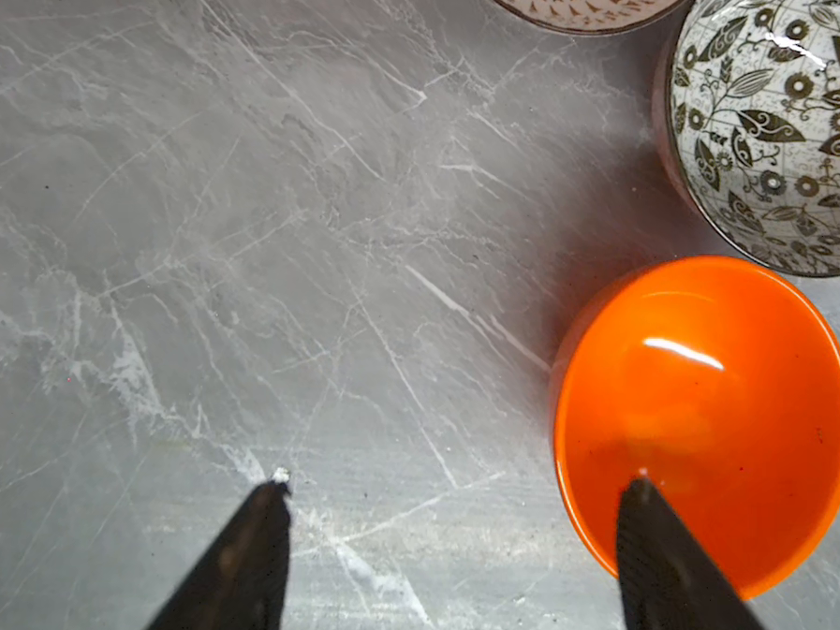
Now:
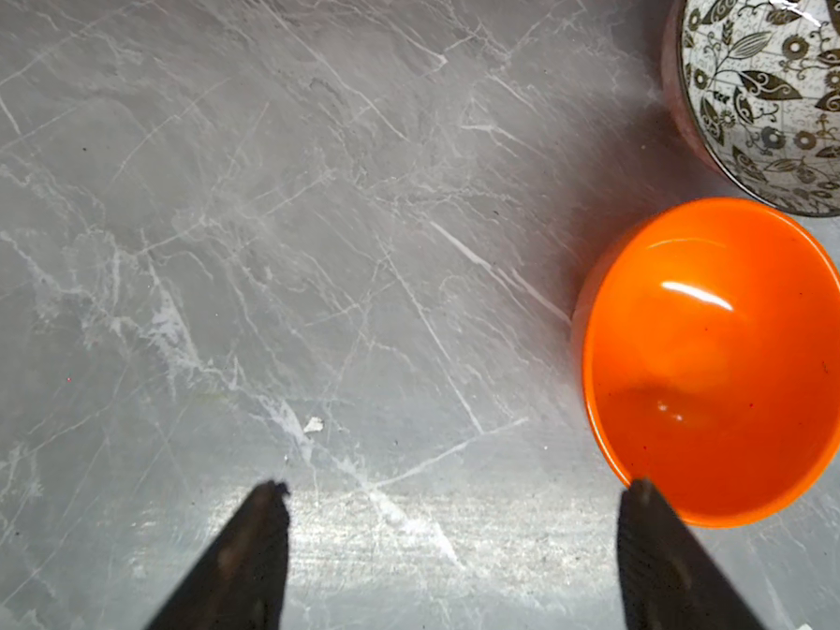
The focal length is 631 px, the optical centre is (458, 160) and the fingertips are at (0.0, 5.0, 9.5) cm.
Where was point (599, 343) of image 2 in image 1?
[576, 401]
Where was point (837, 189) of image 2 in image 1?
[838, 245]
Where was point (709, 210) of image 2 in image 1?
[698, 267]
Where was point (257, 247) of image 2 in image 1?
[224, 290]
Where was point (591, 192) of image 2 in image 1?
[577, 236]
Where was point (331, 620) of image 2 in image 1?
out of view
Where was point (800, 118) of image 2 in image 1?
[802, 162]
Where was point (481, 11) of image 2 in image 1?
[464, 45]
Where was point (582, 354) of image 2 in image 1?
[558, 413]
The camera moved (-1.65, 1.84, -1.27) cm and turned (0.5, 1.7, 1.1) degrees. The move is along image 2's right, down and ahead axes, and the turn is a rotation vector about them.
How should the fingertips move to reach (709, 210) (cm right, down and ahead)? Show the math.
Match in image 1: (698, 267)
Lens distortion: small
With the camera's turn undone = (698, 267) rotated by (-0.5, -1.7, -1.1) degrees = (679, 267)
Shift in y = 267 - 210 = 57 px
Pixels from centre = 267 - 160 = 107 px
Depth = (focal length * move down - pixels from centre * move ahead) / shift = (631 * 1.84 - 107 * (-1.27)) / 57 = (1161.04 - (-135.89)) / 57 = 1296.93 / 57 = 22.8 cm
Right of the camera = (x - centre x) * depth / focal length = (709 - 458) * 22.8 / 631 = 9.1 cm
Down from the camera = (y - centre y) * depth / focal length = (210 - 160) * 22.8 / 631 = 1.8 cm
Offset = (right, down, depth) - fingertips = (9.1, 1.8, 22.8) - (0.0, 5.0, 9.5) = (9.1, -3.2, 13.3) cm
Between the fingers? no
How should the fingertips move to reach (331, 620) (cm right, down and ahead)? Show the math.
Match in image 1: out of view, so can't triangulate
Estimated depth: about 25.5 cm
Right of the camera: about -5.1 cm
Down from the camera: about 17.4 cm
Offset = (right, down, depth) - fingertips = (-5.1, 17.4, 25.5) - (0.0, 5.0, 9.5) = (-5.1, 12.4, 16.0) cm
Between the fingers? no
